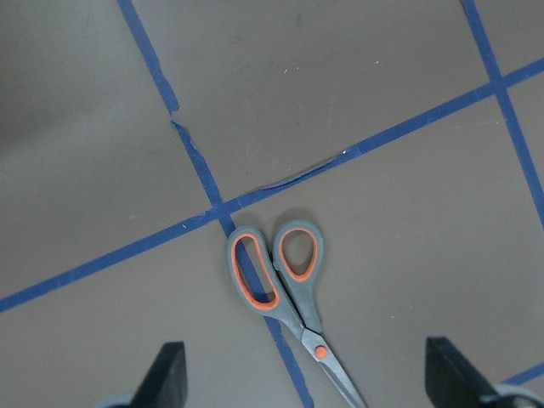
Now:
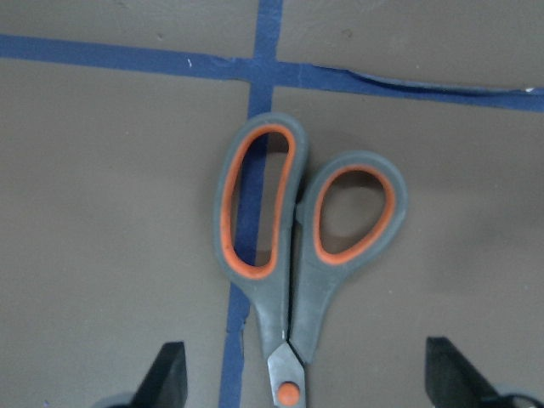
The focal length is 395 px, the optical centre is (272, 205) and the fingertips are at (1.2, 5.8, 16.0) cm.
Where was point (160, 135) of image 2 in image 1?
[189, 267]
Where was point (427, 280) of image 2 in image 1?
[352, 259]
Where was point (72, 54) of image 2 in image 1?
[125, 253]
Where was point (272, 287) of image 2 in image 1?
[283, 307]
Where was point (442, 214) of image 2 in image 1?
[340, 227]
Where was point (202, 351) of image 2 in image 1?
[269, 357]
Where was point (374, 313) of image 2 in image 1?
[338, 289]
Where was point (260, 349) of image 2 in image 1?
[295, 339]
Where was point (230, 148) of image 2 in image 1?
[227, 256]
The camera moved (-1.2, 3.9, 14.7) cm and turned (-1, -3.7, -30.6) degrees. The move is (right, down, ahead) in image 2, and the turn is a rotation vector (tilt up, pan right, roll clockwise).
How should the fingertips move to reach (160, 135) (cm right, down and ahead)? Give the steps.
Same point in image 1: (189, 267)
Lens distortion: small
Without the rotation = (189, 267) rotated by (1, 3.7, 30.6) degrees = (196, 216)
Shift in y = 216 - 135 = 81 px
Pixels from centre = 216 - 205 = 11 px
Depth = (focal length * move down - pixels from centre * move ahead) / shift = (395 * 3.9 - 11 * 14.7) / 81 = (1540.5 - 161.7) / 81 = 1378.8 / 81 = 17.0 cm
Right of the camera = (x - centre x) * depth / focal length = (160 - 272) * 17.0 / 395 = -4.8 cm
Down from the camera = (y - centre y) * depth / focal length = (135 - 205) * 17.0 / 395 = -3.0 cm
From the fingertips = (right, down, depth) - fingertips = (-4.8, -3.0, 17.0) - (1.2, 5.8, 16.0) = (-6.0, -8.8, 1.0) cm
Would closing now pinch that exact spot? no
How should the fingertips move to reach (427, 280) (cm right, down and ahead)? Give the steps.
Same point in image 1: (352, 259)
Lens distortion: small
Without the rotation = (352, 259) rotated by (1, 3.7, 30.6) degrees = (340, 293)
Shift in x = 340 - 427 = -87 px
Pixels from centre = 340 - 272 = 68 px
Depth = (focal length * move right - pixels from centre * move ahead) / shift = (395 * (-1.2) - 68 * 14.7) / (-87) = (-474 - 999.6) / (-87) = -1473.6 / (-87) = 16.9 cm
Right of the camera = (x - centre x) * depth / focal length = (427 - 272) * 16.9 / 395 = 6.6 cm
Down from the camera = (y - centre y) * depth / focal length = (280 - 205) * 16.9 / 395 = 3.2 cm
From the fingertips = (right, down, depth) - fingertips = (6.6, 3.2, 16.9) - (1.2, 5.8, 16.0) = (5.4, -2.6, 0.9) cm
Would closing now pinch that exact spot? no
